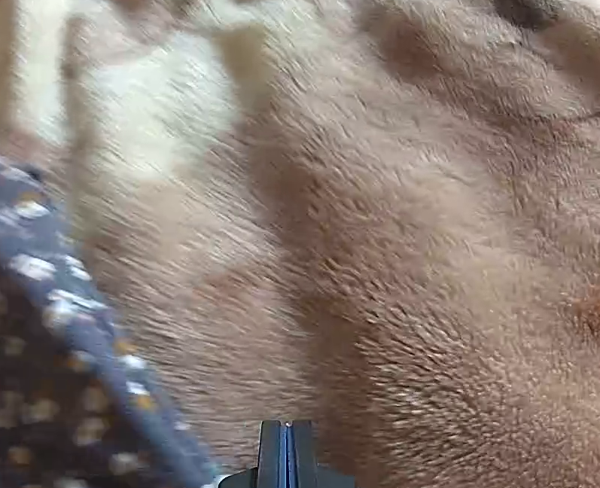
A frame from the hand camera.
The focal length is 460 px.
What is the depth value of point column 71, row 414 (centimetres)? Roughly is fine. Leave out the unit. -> 13
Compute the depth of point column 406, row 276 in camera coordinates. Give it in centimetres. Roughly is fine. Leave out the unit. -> 15
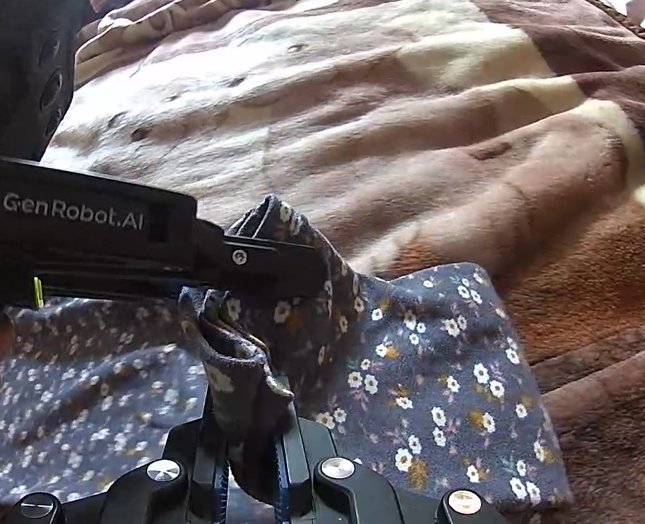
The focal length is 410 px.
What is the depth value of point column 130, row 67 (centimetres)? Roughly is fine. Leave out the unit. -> 72
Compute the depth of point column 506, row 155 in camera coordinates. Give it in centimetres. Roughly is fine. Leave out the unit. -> 31
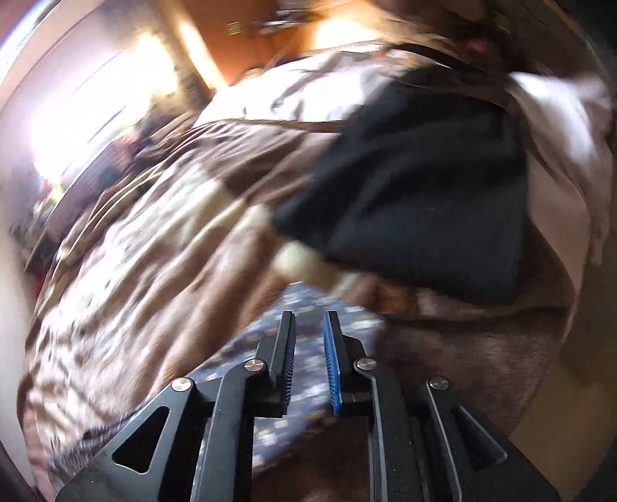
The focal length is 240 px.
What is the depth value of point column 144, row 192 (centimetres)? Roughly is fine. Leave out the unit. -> 70
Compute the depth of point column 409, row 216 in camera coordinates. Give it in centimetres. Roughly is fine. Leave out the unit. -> 18
